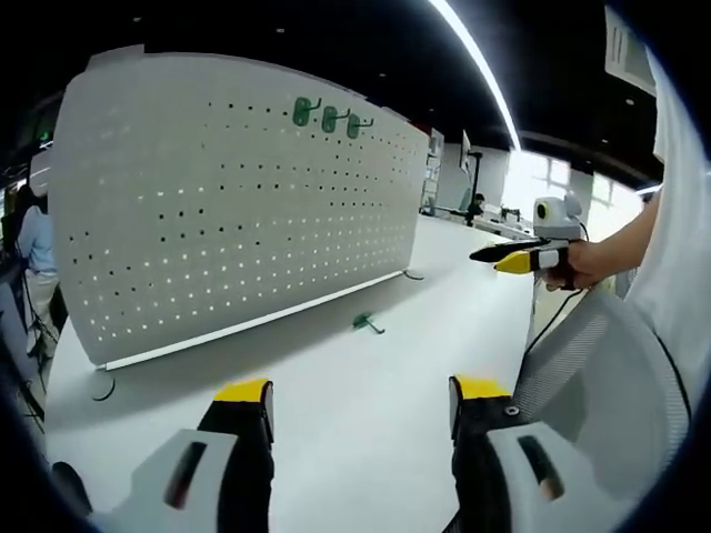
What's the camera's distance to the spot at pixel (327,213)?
370 mm.
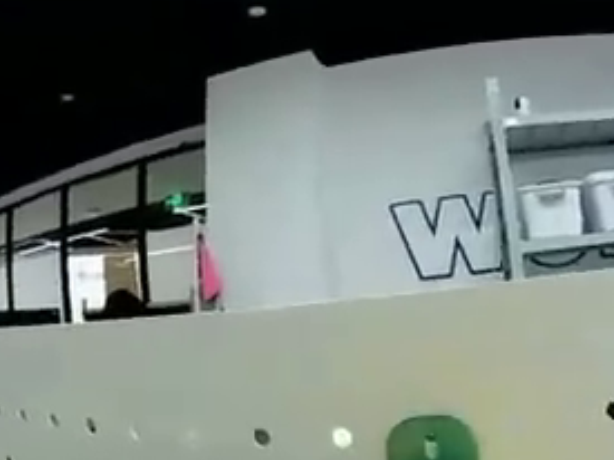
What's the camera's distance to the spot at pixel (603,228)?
1702 mm.
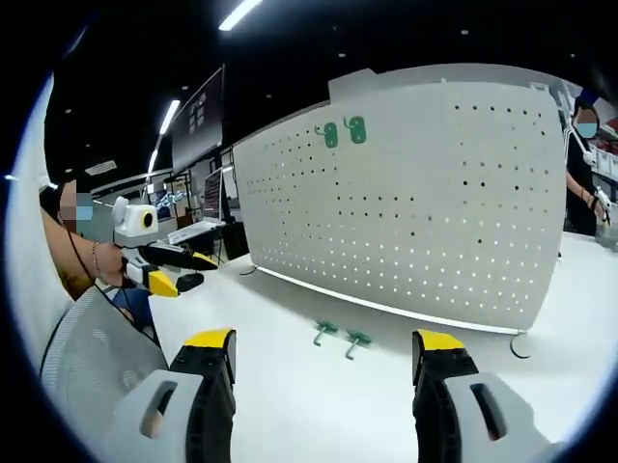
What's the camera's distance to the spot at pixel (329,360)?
258 mm.
